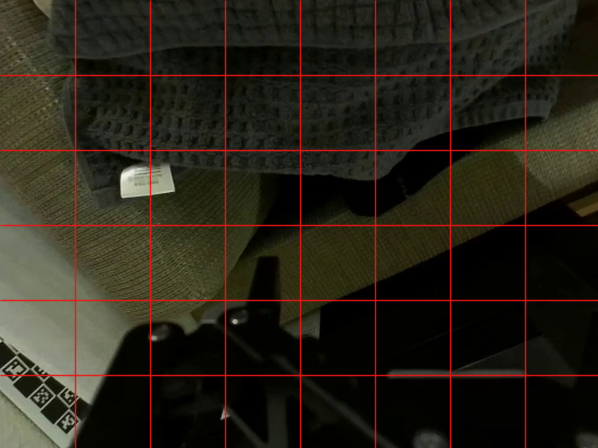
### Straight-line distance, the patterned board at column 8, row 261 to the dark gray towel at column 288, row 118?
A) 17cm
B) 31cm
B

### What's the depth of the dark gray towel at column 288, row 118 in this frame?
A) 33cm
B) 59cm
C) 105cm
A

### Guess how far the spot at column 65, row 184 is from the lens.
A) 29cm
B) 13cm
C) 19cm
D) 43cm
D

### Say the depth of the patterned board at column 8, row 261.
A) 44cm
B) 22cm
A

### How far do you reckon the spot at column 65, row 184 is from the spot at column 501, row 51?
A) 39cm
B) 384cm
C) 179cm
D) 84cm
A

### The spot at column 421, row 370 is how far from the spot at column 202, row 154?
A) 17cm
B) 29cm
B

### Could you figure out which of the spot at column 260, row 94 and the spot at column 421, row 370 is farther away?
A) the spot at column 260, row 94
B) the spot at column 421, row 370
B

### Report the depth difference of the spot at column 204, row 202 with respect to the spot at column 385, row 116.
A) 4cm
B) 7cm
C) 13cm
C

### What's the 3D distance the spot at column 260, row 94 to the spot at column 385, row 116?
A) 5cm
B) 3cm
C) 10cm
C

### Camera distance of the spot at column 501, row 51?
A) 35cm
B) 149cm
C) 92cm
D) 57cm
A

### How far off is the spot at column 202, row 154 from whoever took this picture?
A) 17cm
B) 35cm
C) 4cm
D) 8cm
B

